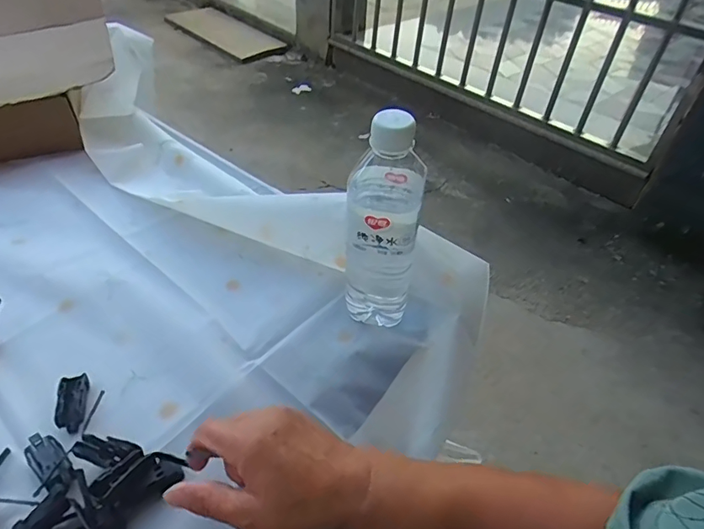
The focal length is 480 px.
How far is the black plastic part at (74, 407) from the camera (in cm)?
40.1
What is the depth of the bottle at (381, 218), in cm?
42.3
